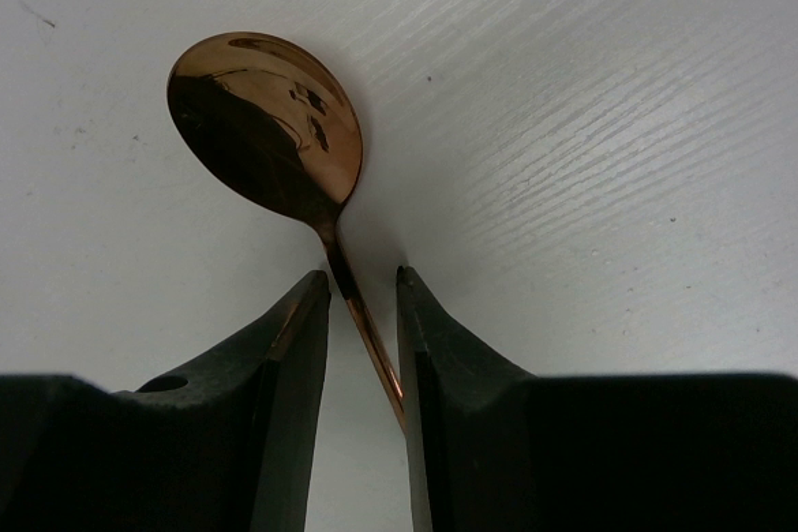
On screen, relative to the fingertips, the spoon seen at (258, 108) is higher.
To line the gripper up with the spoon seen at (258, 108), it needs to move 0.02 m left.
